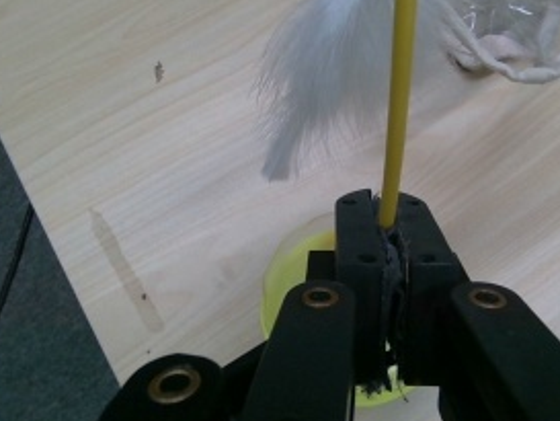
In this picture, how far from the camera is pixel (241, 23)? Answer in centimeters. 31.8 centimeters
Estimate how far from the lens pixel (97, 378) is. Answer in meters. 0.881 meters
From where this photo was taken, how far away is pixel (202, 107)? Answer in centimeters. 30.5 centimeters
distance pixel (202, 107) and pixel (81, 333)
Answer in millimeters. 748 millimeters
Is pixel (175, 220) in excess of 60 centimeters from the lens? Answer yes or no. no
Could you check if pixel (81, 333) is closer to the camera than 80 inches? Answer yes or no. yes
